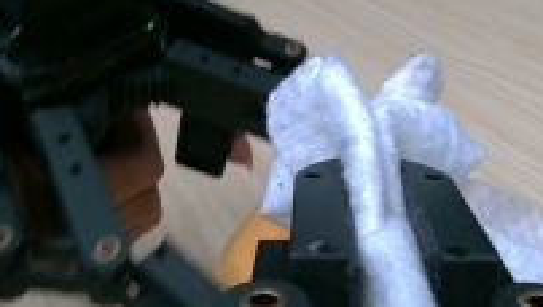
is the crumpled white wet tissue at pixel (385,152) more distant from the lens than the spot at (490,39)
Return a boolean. false
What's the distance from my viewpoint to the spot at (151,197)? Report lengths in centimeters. 20.8
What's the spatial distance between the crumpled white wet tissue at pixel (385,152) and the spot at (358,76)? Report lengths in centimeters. 31.7
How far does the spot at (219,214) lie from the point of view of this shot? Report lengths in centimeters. 32.2
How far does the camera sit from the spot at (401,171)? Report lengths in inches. 4.0
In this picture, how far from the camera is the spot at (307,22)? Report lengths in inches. 19.4
